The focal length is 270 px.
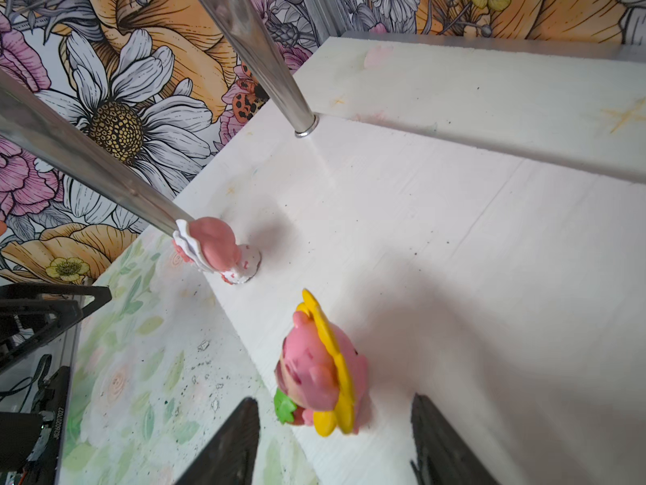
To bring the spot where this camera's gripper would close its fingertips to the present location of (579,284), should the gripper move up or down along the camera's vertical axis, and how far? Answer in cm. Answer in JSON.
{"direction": "up", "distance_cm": 3.8}

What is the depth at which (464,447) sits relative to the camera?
0.065 metres

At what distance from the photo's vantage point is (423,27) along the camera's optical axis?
429 millimetres

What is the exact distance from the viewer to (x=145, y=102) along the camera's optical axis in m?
0.521

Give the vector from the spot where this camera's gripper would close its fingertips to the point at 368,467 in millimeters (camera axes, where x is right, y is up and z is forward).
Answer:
(18, -42, 28)

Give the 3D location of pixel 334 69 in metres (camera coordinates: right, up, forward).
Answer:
(0.022, 0.282, 0.491)

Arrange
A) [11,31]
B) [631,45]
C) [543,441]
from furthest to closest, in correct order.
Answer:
[11,31] > [631,45] > [543,441]

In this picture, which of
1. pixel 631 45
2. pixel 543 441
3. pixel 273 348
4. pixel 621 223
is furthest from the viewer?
pixel 631 45

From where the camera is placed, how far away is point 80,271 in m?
0.599

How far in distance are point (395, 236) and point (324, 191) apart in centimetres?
8.4

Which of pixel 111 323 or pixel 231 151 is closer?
pixel 111 323

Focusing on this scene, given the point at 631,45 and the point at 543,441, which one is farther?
the point at 631,45

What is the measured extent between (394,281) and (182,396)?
0.895 feet

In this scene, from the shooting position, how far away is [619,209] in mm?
119

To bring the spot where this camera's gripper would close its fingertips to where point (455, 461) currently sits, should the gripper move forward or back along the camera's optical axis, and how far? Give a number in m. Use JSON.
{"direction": "back", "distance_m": 0.031}

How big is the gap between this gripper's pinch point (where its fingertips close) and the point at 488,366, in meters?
0.075

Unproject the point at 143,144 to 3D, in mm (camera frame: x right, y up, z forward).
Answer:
(-346, 175, 548)

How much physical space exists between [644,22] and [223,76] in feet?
1.937

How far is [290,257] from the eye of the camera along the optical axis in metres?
0.215

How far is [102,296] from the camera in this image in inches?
12.49

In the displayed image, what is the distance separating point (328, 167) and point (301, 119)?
0.075 meters

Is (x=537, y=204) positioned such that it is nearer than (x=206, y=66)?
Yes

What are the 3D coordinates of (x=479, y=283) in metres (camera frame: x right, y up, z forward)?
(0.080, -0.020, 0.134)

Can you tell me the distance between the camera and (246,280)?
0.228m

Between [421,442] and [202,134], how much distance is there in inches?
25.30

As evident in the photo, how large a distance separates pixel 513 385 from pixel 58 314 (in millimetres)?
318

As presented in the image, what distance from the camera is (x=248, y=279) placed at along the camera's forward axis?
227mm
